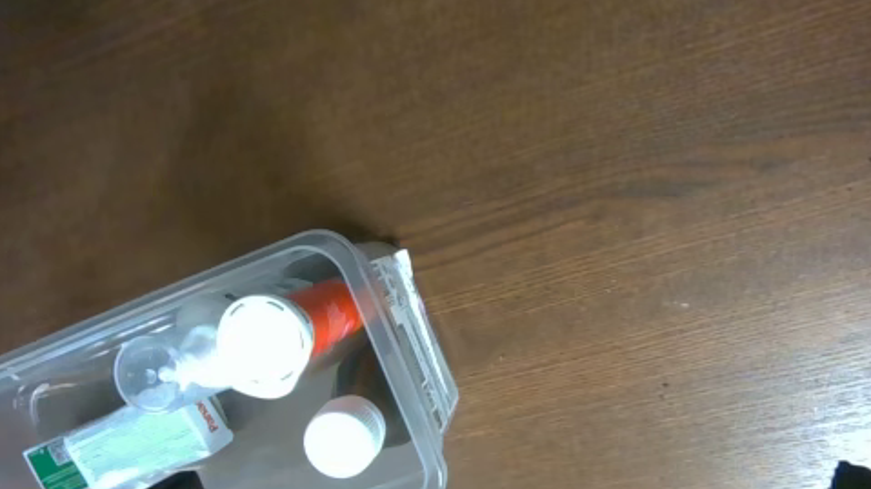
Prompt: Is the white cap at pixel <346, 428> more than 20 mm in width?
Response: Yes

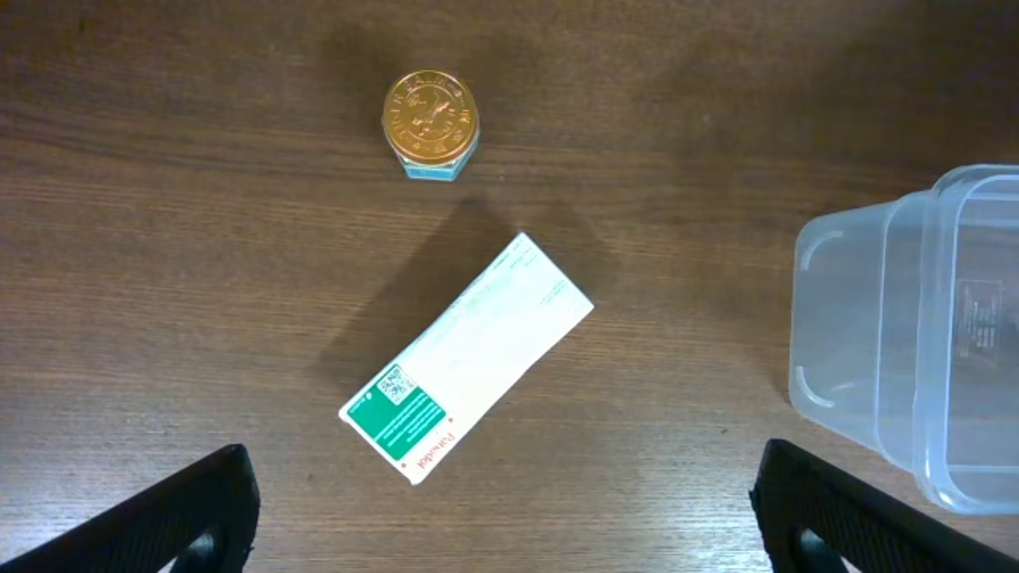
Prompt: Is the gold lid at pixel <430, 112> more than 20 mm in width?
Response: Yes

